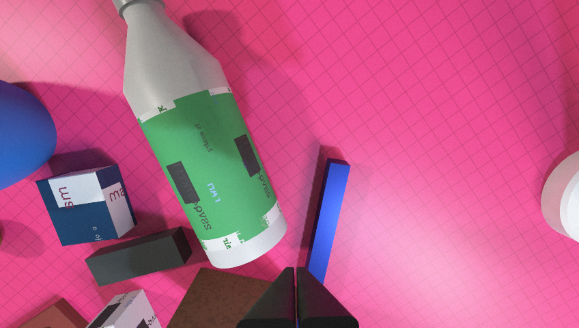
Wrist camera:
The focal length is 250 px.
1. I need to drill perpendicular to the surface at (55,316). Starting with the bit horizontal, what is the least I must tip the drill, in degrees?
90
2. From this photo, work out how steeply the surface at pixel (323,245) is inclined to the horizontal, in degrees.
0
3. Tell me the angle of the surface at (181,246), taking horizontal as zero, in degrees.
90
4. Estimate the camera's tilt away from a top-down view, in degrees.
13
